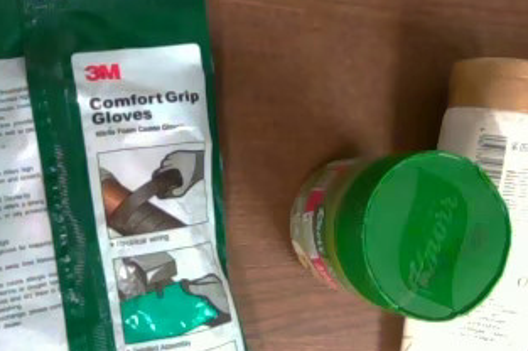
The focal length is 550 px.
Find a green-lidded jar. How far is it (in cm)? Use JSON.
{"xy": [402, 228], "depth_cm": 20.7}
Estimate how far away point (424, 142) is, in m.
0.308
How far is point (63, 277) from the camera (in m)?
0.243
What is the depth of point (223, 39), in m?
0.283
